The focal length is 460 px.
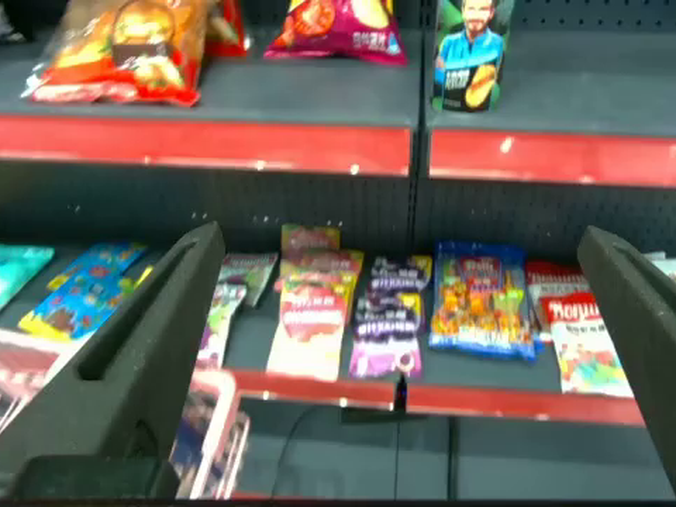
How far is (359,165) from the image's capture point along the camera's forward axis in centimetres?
42.1

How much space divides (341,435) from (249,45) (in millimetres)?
796

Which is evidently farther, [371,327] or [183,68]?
[371,327]

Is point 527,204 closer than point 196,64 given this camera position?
No

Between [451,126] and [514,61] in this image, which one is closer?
[451,126]

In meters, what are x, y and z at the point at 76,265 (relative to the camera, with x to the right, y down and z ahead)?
(-0.467, 0.022, 0.857)

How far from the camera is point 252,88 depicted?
487mm

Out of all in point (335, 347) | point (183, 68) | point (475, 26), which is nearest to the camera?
point (475, 26)

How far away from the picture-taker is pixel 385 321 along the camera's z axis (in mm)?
744

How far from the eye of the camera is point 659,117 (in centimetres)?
38.6

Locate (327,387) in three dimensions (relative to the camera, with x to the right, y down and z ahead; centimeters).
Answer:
(-1.5, 20.4, 69.5)

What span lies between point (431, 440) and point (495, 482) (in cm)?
15.3

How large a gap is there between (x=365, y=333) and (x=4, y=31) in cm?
62.9

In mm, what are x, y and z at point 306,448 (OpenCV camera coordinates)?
(-68, 425, 1002)

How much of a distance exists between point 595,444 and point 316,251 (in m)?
0.748

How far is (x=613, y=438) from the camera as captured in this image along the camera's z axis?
3.203 ft

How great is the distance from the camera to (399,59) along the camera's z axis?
530 millimetres

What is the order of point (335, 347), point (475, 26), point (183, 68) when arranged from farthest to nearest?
point (335, 347) > point (183, 68) > point (475, 26)

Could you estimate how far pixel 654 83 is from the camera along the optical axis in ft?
1.483

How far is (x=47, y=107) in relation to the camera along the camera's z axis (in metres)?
0.476

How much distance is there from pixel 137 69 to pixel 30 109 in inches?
4.50

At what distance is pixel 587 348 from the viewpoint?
2.201ft

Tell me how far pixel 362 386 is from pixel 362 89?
424mm
